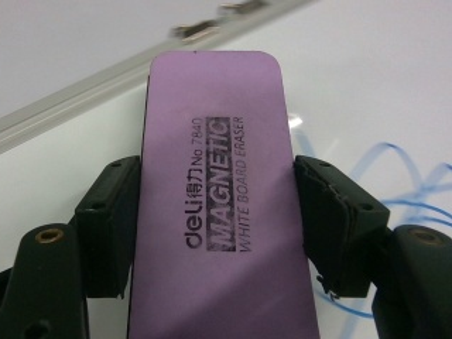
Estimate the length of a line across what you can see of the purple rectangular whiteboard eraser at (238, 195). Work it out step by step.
Real size ~ 4.4 cm
Opposite edges: (141, 195), (297, 195)
Size in pixels = 297 - 141 = 156 px
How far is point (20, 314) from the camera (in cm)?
4.7
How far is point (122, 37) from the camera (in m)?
0.175
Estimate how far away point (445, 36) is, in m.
0.161
